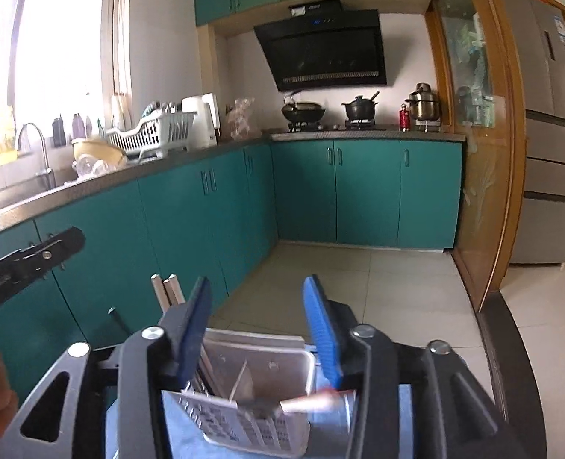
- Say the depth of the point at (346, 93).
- 5.9 feet
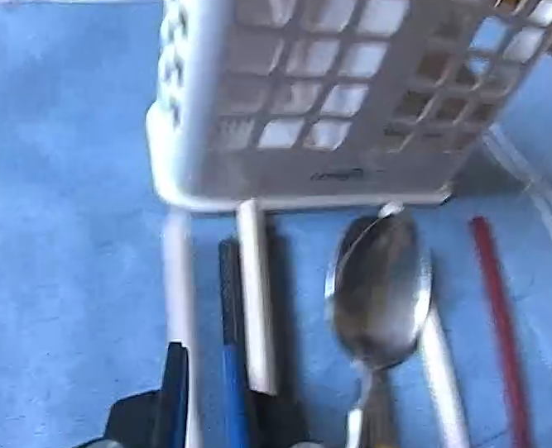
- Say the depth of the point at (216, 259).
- 0.6 feet
